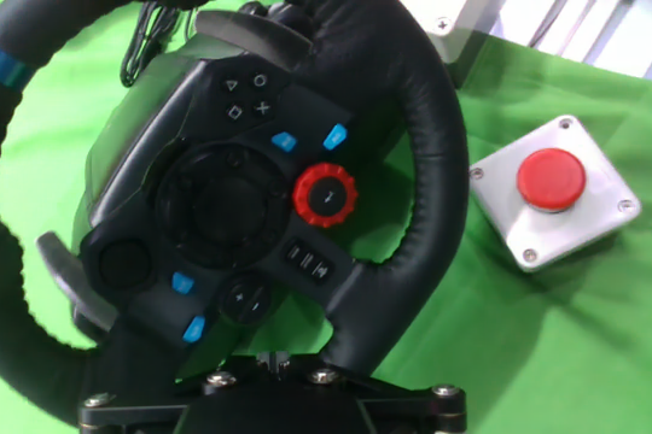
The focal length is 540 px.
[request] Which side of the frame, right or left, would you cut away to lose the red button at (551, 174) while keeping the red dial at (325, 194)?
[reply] right
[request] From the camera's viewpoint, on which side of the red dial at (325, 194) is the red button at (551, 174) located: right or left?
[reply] right
